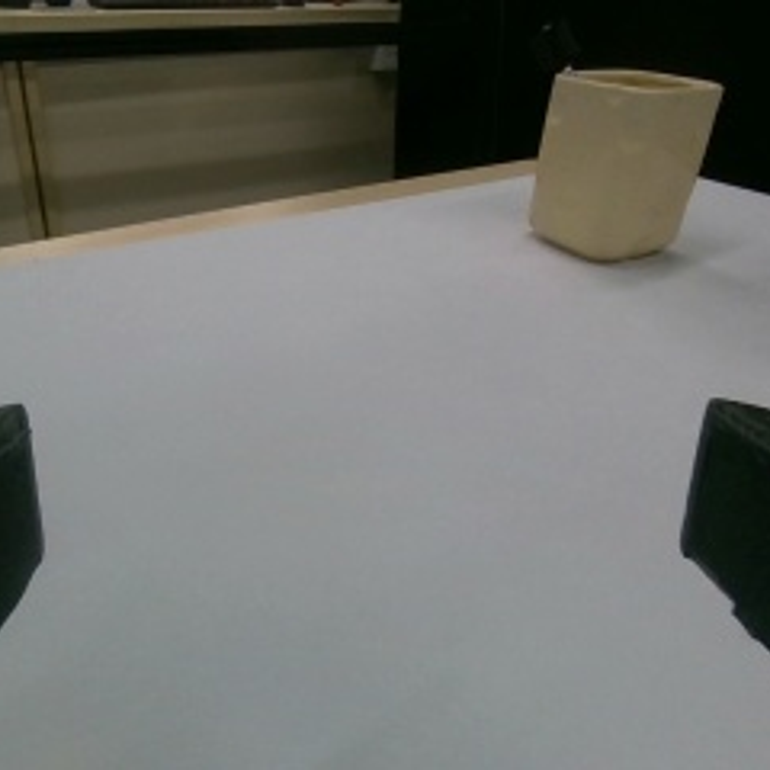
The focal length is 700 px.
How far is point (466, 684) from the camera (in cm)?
18.8
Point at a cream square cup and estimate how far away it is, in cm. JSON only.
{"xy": [630, 117], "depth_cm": 41.0}
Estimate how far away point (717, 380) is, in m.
0.334
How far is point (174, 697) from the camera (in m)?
0.183
